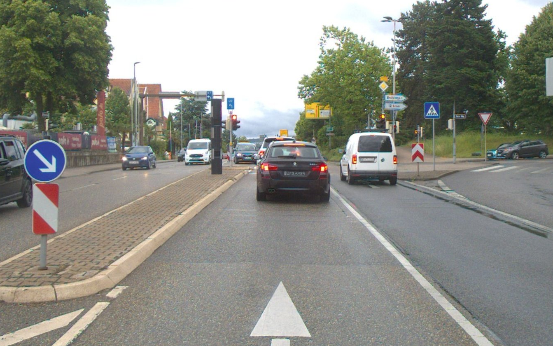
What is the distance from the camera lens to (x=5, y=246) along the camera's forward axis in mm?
9643

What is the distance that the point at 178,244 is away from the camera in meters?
9.72

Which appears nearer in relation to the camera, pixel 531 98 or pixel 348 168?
pixel 348 168

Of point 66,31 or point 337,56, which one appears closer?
point 66,31

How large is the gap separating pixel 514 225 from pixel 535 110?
59988mm

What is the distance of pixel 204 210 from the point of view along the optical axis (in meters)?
14.2

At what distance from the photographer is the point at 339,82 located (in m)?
69.7

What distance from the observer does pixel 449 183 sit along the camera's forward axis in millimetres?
24174

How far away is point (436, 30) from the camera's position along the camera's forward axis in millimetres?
74868

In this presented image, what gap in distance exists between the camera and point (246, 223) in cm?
1220

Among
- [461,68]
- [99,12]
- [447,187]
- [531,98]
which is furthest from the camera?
[461,68]

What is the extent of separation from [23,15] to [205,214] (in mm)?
41662

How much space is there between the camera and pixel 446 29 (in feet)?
242

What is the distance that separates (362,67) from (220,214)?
55.8 meters

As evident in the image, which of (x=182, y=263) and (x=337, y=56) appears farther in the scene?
(x=337, y=56)

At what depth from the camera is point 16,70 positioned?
163 feet

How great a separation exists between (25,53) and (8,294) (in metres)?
46.4

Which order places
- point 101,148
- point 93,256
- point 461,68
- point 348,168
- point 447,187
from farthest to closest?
1. point 461,68
2. point 101,148
3. point 348,168
4. point 447,187
5. point 93,256

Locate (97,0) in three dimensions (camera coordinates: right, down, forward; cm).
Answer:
(-1459, -1346, 5455)

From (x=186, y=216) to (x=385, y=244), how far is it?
3.98 meters

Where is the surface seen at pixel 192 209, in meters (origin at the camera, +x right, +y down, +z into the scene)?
(-1.67, 0.69, 13.32)

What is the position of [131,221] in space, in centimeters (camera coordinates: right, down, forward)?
(-241, 77, 1128)

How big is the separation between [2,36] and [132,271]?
46.2 meters
